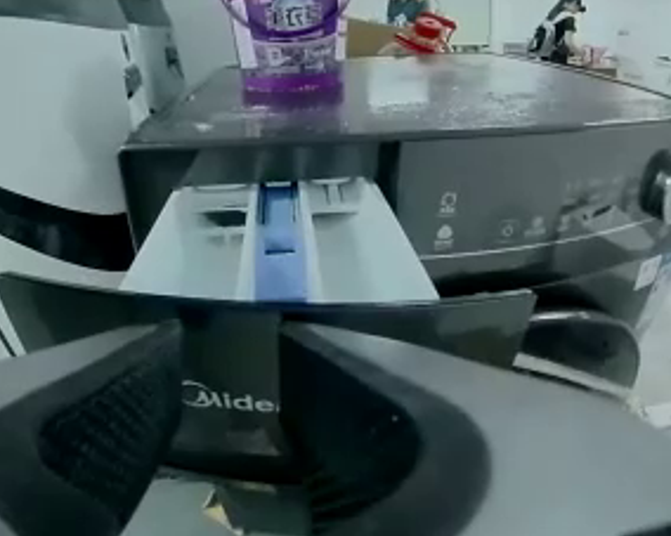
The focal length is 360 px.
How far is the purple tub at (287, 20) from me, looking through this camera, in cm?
About 32.3 cm.

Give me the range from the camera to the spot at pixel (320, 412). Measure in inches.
Roughly 4.4 in.

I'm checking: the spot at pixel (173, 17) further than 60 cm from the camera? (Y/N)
Y

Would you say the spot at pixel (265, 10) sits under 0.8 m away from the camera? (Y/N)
Y

